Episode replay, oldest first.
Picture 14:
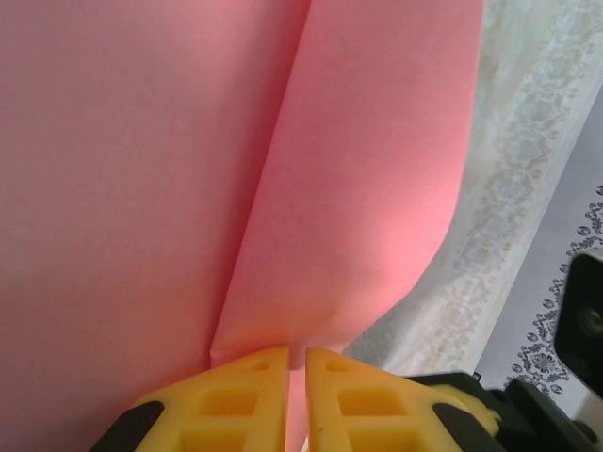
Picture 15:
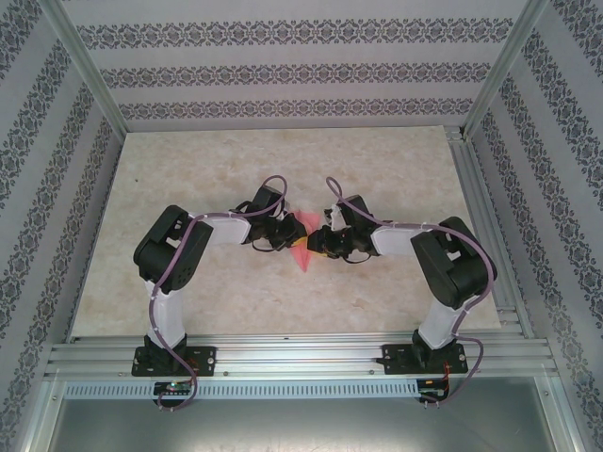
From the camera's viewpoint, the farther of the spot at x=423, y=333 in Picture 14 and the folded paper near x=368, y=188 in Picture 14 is the spot at x=423, y=333 in Picture 14.
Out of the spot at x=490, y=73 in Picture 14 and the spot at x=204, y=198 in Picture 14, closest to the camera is the spot at x=204, y=198 in Picture 14.
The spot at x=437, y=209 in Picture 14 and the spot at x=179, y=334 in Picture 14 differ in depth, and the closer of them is the spot at x=179, y=334 in Picture 14.
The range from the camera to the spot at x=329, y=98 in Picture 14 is 8 centimeters.
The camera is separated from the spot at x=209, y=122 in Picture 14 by 6 centimeters.
